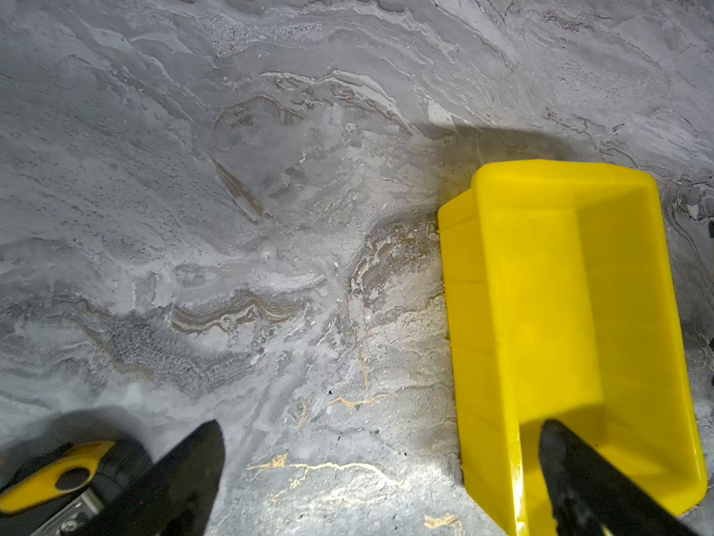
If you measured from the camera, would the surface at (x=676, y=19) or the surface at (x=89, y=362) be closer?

The surface at (x=89, y=362)

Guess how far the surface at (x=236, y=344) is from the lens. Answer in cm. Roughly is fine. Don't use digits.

Twenty-three centimetres

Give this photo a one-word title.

Container

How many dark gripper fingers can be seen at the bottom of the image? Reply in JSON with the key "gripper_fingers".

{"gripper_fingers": 2}

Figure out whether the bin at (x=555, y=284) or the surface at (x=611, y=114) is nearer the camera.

The bin at (x=555, y=284)

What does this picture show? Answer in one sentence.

An empty yellow plastic bin sits on a grey marbled surface, with a black and yellow object partly visible in the lower left corner and two dark gripper fingers at the bottom edge.

